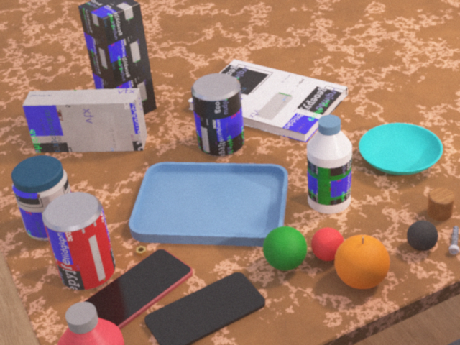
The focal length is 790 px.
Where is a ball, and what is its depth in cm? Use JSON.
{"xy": [422, 236], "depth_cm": 100.0}
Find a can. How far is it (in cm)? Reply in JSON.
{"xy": [218, 114], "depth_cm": 116.7}
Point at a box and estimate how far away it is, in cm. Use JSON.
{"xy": [118, 47], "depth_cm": 122.9}
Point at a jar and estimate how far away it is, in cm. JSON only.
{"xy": [38, 190], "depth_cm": 103.9}
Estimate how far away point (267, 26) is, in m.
1.54
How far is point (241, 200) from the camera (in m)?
1.13
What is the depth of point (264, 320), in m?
0.95
